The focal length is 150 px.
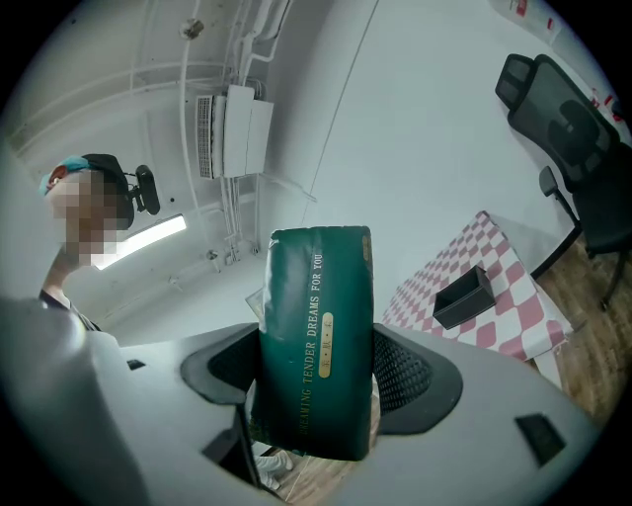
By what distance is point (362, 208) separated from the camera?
130.3 centimetres

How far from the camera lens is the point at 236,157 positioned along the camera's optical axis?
1.342 metres

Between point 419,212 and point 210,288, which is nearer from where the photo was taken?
point 419,212

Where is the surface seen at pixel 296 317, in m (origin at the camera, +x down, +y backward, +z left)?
(0.043, -0.092, 0.012)

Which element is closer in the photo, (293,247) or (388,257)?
(293,247)

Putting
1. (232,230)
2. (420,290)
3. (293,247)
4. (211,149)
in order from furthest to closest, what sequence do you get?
(232,230)
(211,149)
(420,290)
(293,247)

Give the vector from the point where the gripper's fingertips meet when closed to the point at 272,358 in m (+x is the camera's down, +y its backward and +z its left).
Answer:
(0.018, 0.022, 0.022)

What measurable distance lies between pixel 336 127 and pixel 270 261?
4.855 feet

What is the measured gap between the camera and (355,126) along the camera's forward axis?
98.3 cm

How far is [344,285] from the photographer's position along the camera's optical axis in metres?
0.096

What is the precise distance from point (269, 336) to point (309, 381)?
40 millimetres

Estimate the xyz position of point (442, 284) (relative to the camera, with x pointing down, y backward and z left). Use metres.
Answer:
(0.178, -0.653, -0.688)

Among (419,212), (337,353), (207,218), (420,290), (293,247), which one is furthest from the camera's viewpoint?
(207,218)

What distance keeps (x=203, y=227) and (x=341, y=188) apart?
1840 millimetres

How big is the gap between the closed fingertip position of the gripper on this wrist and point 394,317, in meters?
1.059

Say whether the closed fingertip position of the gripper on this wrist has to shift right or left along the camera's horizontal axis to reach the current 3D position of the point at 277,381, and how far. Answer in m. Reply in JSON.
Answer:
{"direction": "left", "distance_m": 0.018}

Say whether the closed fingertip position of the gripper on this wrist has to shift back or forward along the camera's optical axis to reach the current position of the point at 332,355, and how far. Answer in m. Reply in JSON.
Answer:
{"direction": "back", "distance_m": 0.024}

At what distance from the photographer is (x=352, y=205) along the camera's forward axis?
1368 mm

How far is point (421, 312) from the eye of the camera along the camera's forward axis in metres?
0.661

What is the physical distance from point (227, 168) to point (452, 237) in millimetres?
2177

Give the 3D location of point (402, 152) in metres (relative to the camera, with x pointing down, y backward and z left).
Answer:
(-0.708, -0.871, -0.625)

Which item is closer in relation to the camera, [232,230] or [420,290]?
[420,290]

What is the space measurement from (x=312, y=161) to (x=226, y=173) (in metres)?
0.949

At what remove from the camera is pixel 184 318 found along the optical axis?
1.813 meters

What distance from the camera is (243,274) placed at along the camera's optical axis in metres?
2.690

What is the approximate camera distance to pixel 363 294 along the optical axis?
95 millimetres

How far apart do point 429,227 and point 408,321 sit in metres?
0.727
